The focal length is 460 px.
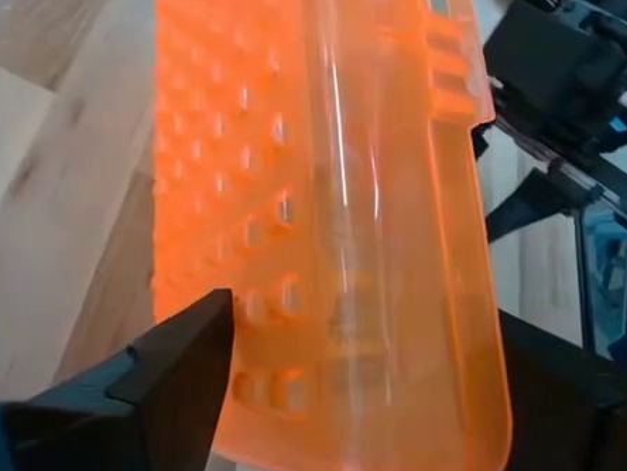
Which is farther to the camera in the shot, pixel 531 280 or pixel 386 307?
pixel 531 280

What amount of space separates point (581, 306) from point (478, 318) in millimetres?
422

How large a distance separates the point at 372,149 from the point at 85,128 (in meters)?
0.178

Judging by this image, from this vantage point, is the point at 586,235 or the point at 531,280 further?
the point at 586,235

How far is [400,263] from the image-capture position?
79 millimetres

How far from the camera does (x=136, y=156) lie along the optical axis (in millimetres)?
223

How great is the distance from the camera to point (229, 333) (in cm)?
9.8

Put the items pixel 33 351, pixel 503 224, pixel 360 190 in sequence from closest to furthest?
pixel 360 190, pixel 33 351, pixel 503 224

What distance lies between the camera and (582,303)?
0.435 metres

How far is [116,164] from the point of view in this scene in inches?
8.51

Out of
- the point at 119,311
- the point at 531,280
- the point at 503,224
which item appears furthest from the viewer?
the point at 531,280

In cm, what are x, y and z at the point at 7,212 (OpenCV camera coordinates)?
(-12.6, -0.9, 18.5)

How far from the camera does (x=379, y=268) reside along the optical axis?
7.9cm

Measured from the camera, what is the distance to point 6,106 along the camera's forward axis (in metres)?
0.195

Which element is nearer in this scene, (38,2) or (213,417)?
(213,417)

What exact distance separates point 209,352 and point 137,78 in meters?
0.195

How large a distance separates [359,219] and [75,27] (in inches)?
8.44

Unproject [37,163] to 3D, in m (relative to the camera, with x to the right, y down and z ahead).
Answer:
(-0.120, -0.031, 0.196)

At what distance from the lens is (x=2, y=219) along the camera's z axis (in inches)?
7.23

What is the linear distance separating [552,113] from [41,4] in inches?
9.79

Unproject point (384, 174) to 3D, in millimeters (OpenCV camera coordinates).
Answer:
(13, -11, 82)

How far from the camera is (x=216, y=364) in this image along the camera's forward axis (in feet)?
0.291

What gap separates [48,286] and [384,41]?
16.9cm
